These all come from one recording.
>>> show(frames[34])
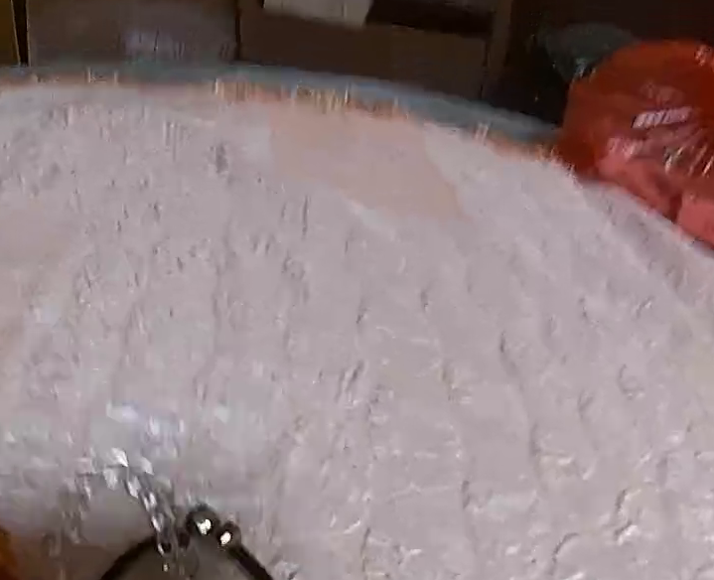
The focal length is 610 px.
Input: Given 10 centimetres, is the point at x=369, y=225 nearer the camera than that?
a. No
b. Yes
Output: a
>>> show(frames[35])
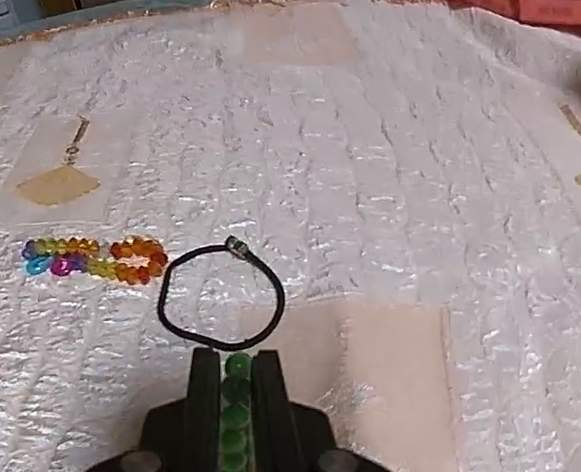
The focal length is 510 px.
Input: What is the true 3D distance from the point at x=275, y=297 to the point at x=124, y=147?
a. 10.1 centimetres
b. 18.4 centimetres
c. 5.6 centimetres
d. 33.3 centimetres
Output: b
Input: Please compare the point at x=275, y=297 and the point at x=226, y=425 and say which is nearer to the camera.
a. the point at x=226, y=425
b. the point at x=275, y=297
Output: a
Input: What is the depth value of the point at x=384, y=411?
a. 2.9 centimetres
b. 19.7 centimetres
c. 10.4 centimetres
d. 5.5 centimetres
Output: b
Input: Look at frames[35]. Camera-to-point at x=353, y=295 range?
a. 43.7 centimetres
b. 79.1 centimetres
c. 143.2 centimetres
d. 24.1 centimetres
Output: d
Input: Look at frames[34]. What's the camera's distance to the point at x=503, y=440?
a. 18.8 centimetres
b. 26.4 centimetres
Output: a
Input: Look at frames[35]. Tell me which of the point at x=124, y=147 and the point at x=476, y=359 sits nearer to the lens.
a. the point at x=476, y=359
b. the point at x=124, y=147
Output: a
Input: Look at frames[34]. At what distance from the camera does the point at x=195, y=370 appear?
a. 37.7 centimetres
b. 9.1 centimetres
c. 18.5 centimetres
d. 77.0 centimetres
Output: c
